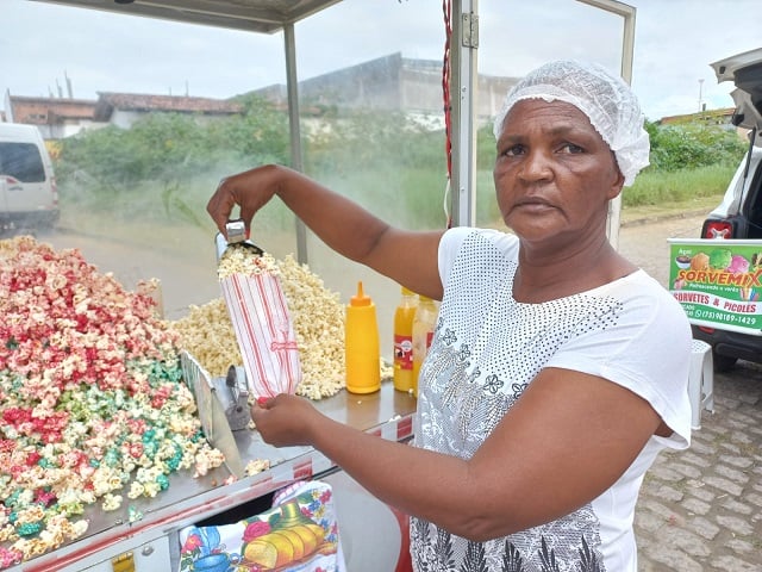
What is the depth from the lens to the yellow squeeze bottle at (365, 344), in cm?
180.3
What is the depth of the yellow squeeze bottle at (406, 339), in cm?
183.4
